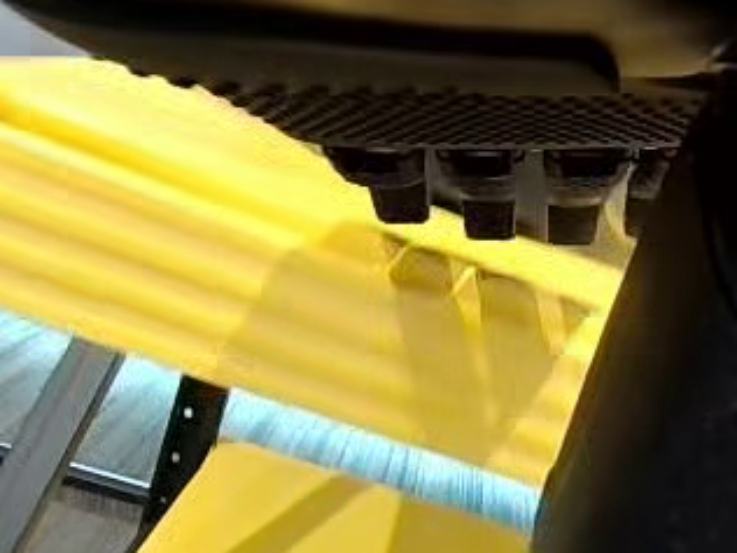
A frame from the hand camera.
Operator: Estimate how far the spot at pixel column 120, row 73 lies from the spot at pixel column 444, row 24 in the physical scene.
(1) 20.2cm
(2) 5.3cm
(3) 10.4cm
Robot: (1) 20.2cm
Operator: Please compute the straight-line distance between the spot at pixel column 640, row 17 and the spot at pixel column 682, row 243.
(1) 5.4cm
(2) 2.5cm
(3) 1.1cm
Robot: (2) 2.5cm
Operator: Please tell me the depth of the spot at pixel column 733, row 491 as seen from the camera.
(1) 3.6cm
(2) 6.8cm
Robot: (2) 6.8cm
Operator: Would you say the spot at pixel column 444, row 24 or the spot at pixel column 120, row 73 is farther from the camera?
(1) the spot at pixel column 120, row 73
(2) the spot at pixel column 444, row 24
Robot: (1) the spot at pixel column 120, row 73
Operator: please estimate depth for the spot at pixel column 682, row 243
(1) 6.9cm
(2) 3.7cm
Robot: (1) 6.9cm
